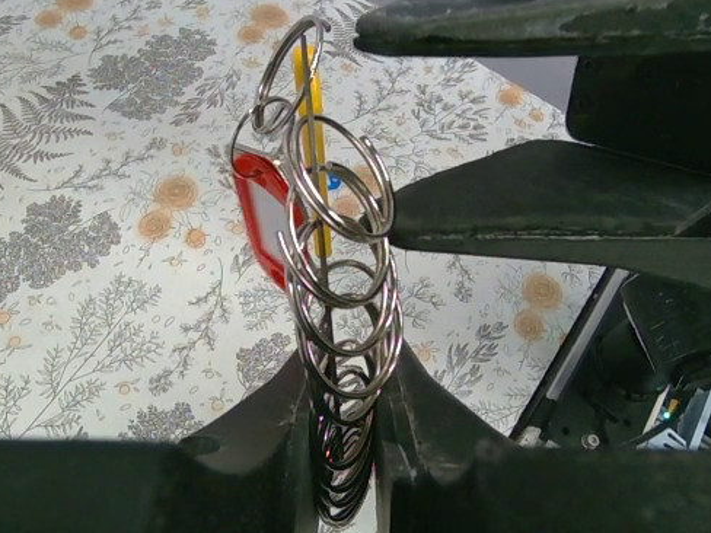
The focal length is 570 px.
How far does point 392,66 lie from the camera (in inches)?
26.25

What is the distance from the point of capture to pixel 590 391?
1.553 feet

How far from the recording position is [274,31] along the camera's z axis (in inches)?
26.43

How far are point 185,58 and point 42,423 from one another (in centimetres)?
40.8

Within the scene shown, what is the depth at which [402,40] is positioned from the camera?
0.086 meters

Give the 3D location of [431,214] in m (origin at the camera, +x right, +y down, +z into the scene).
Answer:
(0.014, -0.009, 0.103)

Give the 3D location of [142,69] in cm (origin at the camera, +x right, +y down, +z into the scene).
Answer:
(-23.0, -21.3, 61.2)

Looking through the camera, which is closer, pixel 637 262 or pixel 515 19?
pixel 515 19

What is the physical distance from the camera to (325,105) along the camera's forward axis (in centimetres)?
62.1

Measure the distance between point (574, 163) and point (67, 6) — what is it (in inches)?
27.68

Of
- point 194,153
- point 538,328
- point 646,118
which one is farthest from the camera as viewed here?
point 194,153

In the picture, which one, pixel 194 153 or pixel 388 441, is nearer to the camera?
pixel 388 441

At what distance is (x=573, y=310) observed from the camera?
52.6 centimetres

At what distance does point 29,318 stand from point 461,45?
46.9 cm

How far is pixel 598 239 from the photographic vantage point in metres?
0.103

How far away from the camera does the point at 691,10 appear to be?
0.083 meters

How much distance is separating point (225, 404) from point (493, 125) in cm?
41.9

